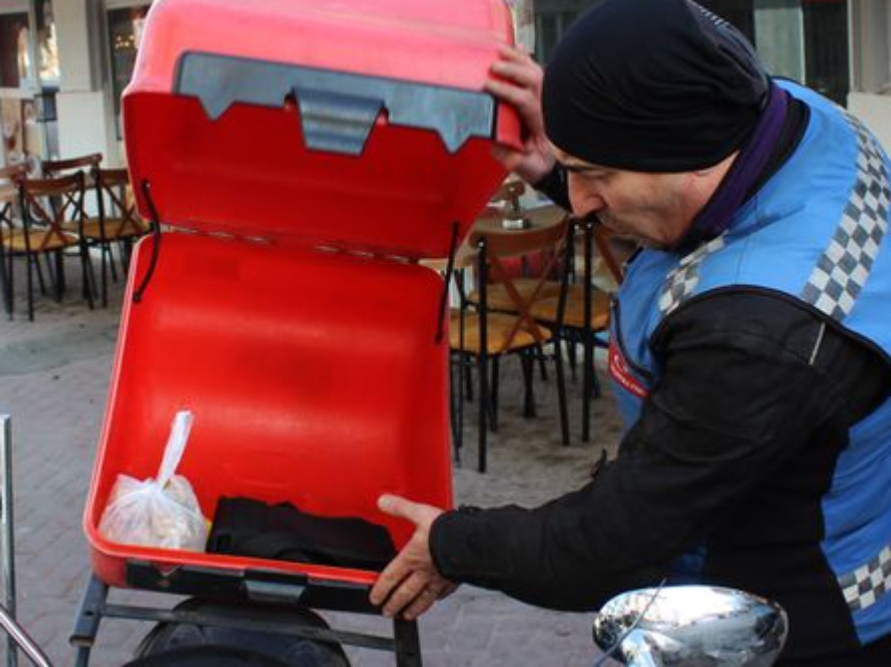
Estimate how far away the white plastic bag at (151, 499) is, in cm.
254.9
